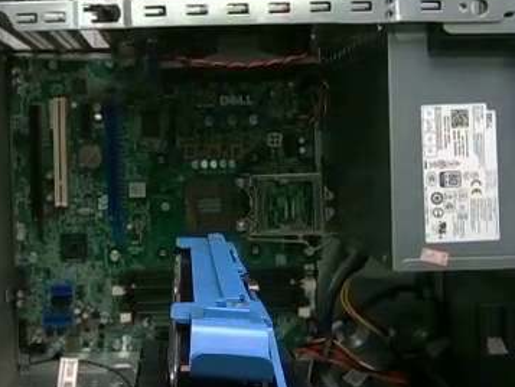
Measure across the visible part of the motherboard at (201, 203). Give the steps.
Physical size ~ 24.8 cm
Opposite edges: (14, 209), (327, 200)
Size in pixels = sqrt((327 - 14)**2 + (209 - 200)**2) = 313 px
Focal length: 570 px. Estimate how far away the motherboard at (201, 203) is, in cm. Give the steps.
Depth = focal length * physical size / size in pixels = 570 * 24.8 / 313 = 45.2 cm
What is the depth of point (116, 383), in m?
0.45
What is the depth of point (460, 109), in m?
0.32
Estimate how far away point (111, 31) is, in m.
0.32
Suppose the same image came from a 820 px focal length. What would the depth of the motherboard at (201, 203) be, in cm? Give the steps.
Depth = focal length * physical size / size in pixels = 820 * 24.8 / 313 = 65.0 cm
